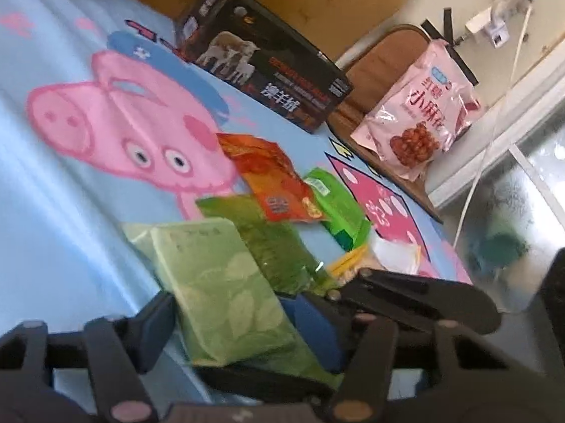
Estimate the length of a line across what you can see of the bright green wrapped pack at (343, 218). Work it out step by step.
Real size ≈ 7.9 cm
Edges: (310, 170), (361, 245)
Apparent size = sqrt((361 - 310)^2 + (245 - 170)^2) = 91 px
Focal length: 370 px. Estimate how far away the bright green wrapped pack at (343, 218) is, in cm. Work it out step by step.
Depth = focal length * real size / apparent size = 370 * 7.9 / 91 = 32.1 cm
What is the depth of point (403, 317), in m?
0.164
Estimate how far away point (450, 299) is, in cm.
17.1
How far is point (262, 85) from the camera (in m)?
0.387
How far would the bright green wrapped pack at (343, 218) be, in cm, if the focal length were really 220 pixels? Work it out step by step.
Depth = focal length * real size / apparent size = 220 * 7.9 / 91 = 19.1 cm
